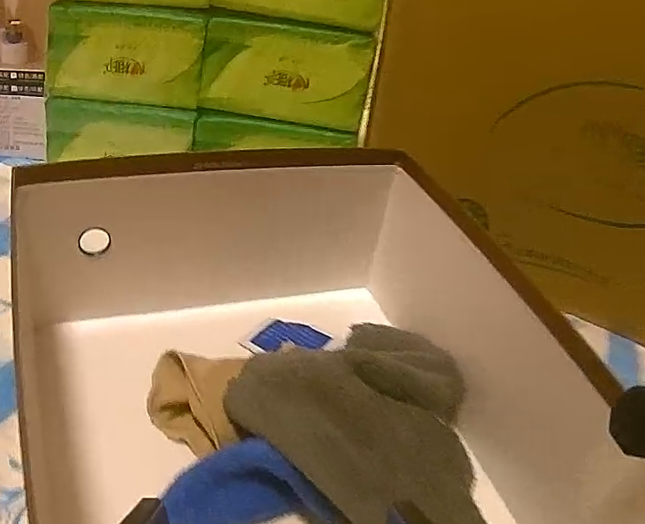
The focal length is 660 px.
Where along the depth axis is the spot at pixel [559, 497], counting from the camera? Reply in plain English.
The spot at pixel [559, 497] has a depth from the camera of 30.5 centimetres.
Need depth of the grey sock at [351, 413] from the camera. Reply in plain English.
Looking through the camera, the grey sock at [351, 413] is about 29.6 centimetres away.
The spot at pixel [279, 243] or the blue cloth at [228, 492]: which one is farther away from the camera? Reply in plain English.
Of the pair the spot at pixel [279, 243] and the blue cloth at [228, 492], the one farther out is the spot at pixel [279, 243].
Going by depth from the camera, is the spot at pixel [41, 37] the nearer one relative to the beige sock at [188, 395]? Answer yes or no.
no
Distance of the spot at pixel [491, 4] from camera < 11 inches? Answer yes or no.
no
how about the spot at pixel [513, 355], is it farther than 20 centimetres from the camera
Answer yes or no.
yes
